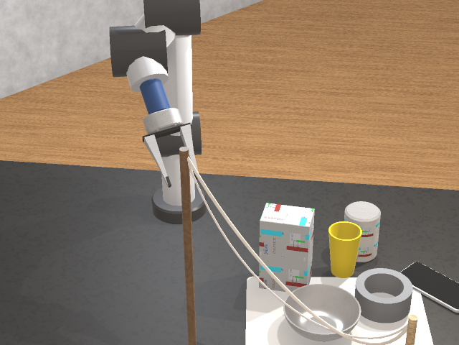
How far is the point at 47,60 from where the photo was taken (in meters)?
4.128

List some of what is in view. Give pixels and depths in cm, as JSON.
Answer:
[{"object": "can", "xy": [368, 226], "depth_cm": 179.9}]

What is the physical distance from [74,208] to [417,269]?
788mm

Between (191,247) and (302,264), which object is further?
(302,264)

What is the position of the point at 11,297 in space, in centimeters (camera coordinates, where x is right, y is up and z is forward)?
(-43.8, -25.0, 176.5)

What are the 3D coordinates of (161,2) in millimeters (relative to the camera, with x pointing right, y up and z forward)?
(-127, 315, 1634)

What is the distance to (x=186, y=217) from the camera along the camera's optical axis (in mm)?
1408

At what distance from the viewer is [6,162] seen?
2.221 metres

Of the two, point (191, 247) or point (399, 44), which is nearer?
point (191, 247)

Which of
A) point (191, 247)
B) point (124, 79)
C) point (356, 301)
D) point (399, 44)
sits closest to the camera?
point (191, 247)

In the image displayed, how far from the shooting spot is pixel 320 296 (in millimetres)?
1715

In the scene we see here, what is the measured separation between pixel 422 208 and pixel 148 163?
5.513 ft

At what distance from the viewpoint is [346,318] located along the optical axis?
5.505 feet

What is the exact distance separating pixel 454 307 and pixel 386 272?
14.6 centimetres

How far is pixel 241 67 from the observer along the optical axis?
14.059ft

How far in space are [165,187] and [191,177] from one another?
0.208 ft

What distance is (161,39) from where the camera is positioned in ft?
5.380

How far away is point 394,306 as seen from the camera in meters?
1.665
